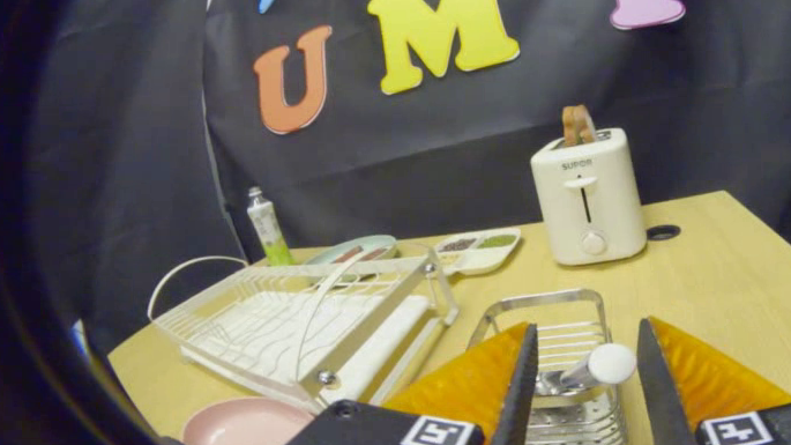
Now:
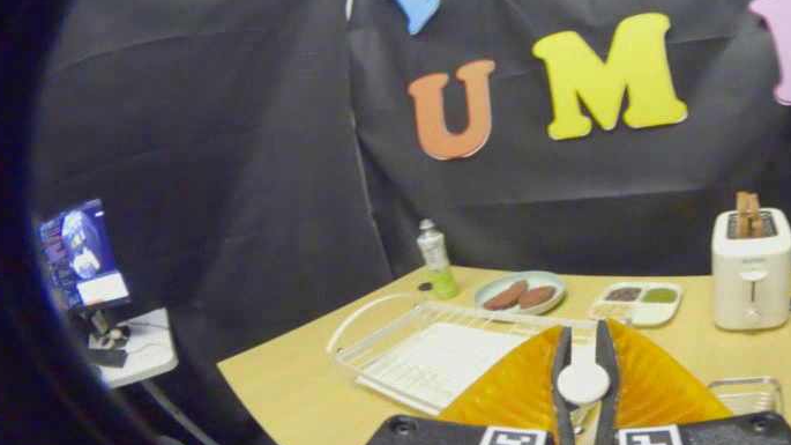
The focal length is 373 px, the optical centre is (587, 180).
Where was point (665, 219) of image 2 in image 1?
[503, 163]
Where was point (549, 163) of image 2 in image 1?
[383, 121]
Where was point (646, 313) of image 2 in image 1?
[477, 259]
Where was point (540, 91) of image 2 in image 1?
[374, 48]
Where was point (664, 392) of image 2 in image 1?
on the gripper
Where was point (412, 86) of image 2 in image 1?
[257, 62]
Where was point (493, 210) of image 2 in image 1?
[333, 182]
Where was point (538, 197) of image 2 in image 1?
[373, 159]
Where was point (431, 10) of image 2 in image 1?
out of view
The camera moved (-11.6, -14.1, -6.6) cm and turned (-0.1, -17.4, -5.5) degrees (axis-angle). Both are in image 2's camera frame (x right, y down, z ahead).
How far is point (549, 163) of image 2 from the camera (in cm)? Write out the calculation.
In image 1: (383, 121)
Lens distortion: too large to triangulate
Depth by eye: about 91.1 cm
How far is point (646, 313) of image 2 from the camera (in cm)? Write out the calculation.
In image 1: (477, 259)
Lens distortion: too large to triangulate
Depth by eye: about 61.1 cm
